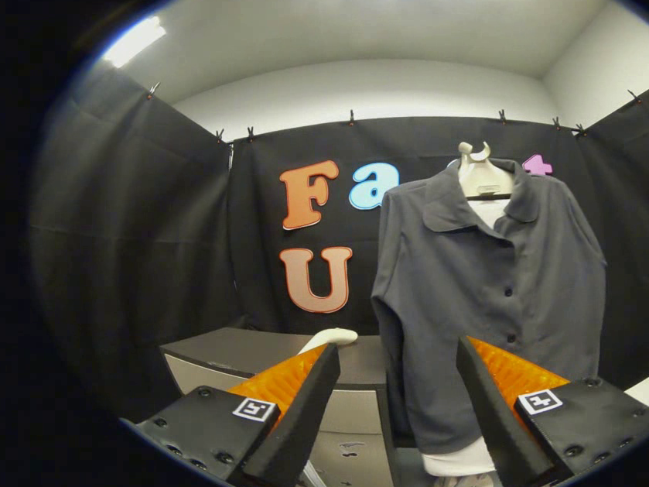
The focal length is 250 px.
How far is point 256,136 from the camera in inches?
53.91

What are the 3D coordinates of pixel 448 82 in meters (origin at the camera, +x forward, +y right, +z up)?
(1.799, 1.073, 1.858)

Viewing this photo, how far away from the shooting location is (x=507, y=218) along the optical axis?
37.3 centimetres

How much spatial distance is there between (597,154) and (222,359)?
6.458 feet

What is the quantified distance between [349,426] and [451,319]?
32.6 cm

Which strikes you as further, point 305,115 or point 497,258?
point 305,115

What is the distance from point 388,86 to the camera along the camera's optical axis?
190.6 cm

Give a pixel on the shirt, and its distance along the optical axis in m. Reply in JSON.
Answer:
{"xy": [490, 285], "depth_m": 0.365}

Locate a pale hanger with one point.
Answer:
[483, 173]

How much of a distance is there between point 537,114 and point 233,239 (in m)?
2.915

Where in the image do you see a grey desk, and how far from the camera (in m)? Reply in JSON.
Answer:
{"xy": [234, 351], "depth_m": 0.559}

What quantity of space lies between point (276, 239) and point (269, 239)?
4.2cm

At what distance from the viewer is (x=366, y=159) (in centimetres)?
116.4

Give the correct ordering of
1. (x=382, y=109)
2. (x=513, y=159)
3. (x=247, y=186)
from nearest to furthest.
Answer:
1. (x=513, y=159)
2. (x=247, y=186)
3. (x=382, y=109)

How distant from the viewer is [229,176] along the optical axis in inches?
52.99

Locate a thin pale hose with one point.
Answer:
[318,486]

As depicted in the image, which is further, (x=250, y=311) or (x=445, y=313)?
(x=250, y=311)

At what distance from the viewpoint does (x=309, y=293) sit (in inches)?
45.05

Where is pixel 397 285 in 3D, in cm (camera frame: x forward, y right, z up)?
(40.6, 11.9, -8.1)

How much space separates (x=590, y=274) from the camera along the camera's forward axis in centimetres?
27.2

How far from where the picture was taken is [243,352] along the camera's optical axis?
55.3 centimetres
